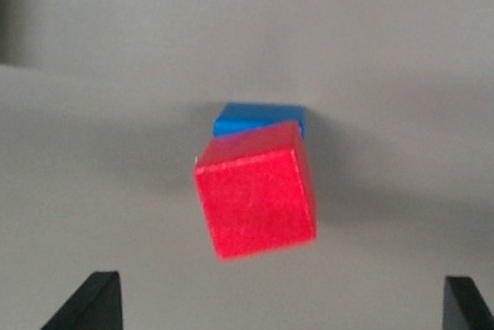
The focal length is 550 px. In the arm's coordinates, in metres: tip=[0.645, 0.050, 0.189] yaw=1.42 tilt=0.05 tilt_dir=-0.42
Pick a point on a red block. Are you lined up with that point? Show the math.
Red block: pixel (253, 178)
Spot straight below the gripper: (302, 180)
Gap right in the image ≈ -0.023 m
Gap up in the image ≈ 0.001 m
Image right, in the arm's axes = (cos(yaw), sin(yaw)) = (cos(1.42), sin(1.42)) = (0.150, 0.989)
Image up, in the arm's axes = (-sin(yaw), cos(yaw)) = (-0.989, 0.150)
Move = gap right × image right + gap up × image up = -0.023 × (0.150, 0.989) + 0.001 × (-0.989, 0.150) = (-0.004, -0.023) m
Target = tip + move = (0.645, 0.050) + (-0.004, -0.023) = (0.641, 0.027) m
Length of the move = √((-0.004)² + (-0.023)²) = 0.023 m
Lined up (within 0.02 m)? 0.023 ≥ 0.02, so no
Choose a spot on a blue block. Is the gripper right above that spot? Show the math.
Blue block: pixel (240, 115)
Spot straight below the gripper: (302, 180)
Gap right in the image ≈ -0.037 m
Gap up in the image ≈ 0.020 m
Image right, in the arm's axes = (cos(yaw), sin(yaw)) = (cos(1.42), sin(1.42)) = (0.150, 0.989)
Image up, in the arm's axes = (-sin(yaw), cos(yaw)) = (-0.989, 0.150)
Move = gap right × image right + gap up × image up = -0.037 × (0.150, 0.989) + 0.020 × (-0.989, 0.150) = (-0.025, -0.034) m
Target = tip + move = (0.645, 0.050) + (-0.025, -0.034) = (0.620, 0.016) m
Length of the move = √((-0.025)² + (-0.034)²) = 0.042 m
Lined up (within 0.02 m)? 0.042 ≥ 0.02, so no
